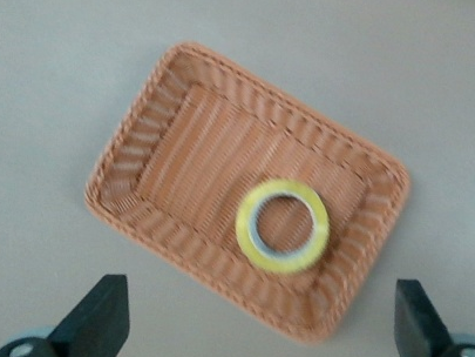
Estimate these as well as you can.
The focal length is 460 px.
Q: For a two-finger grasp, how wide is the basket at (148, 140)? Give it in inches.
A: Around 9.6 inches
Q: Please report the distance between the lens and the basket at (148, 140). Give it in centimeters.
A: Around 59.6 centimeters
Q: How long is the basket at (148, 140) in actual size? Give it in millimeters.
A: Around 350 millimeters
